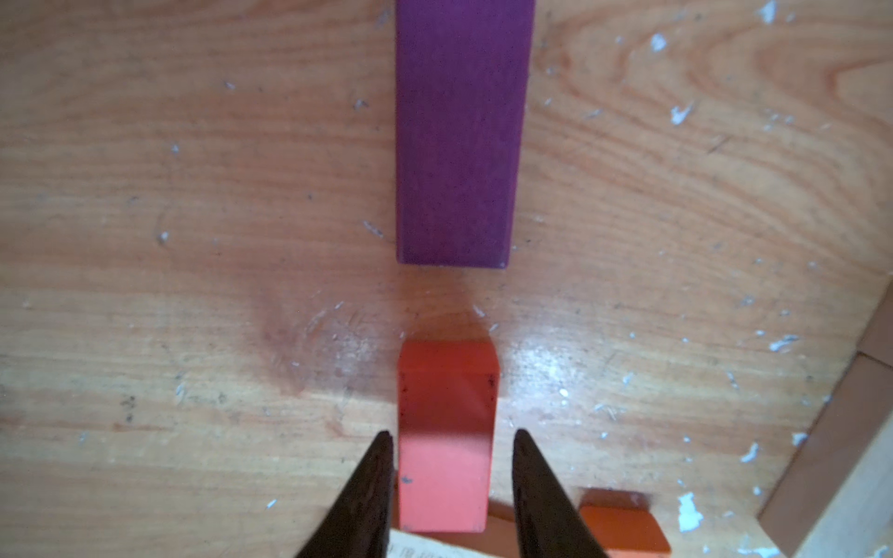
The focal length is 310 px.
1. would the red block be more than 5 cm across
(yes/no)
no
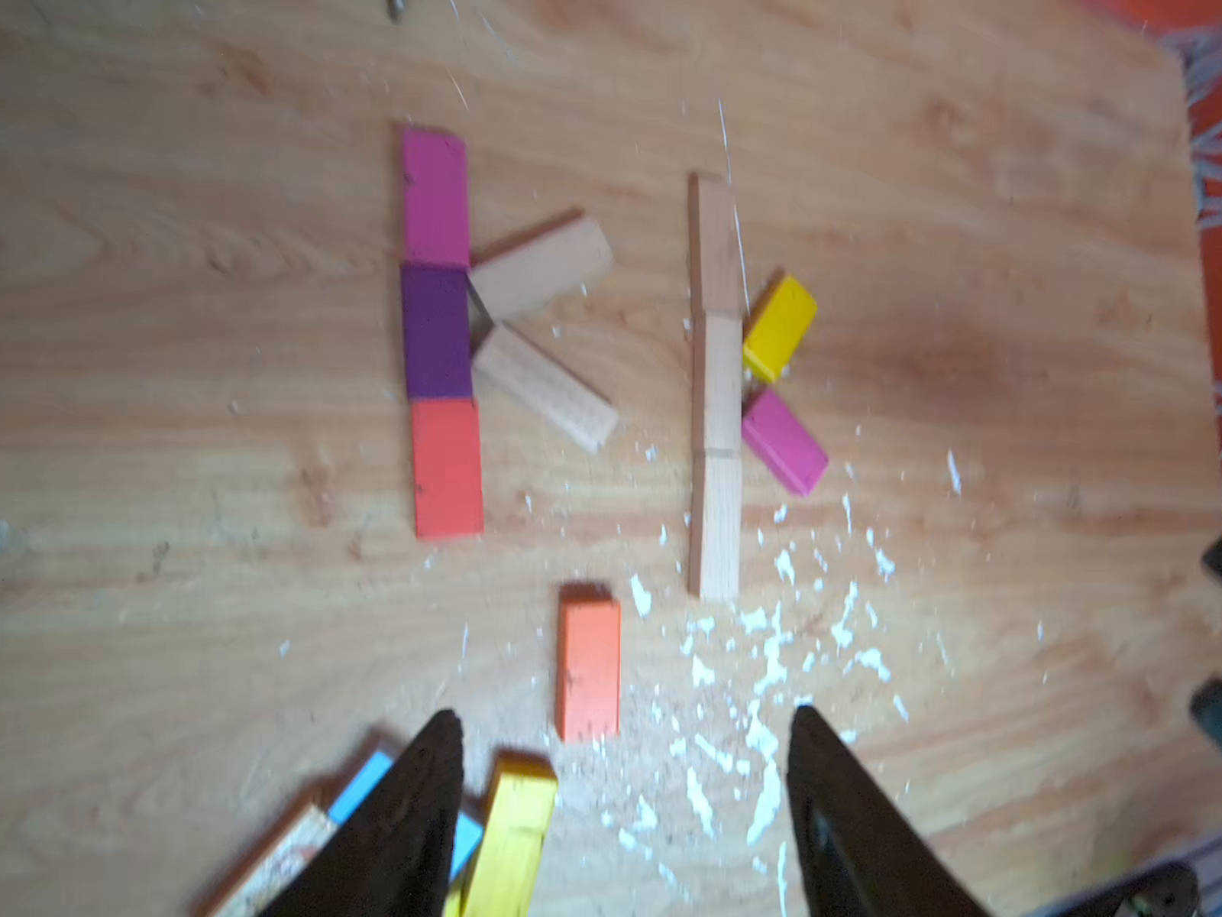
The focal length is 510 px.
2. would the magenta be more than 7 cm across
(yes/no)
no
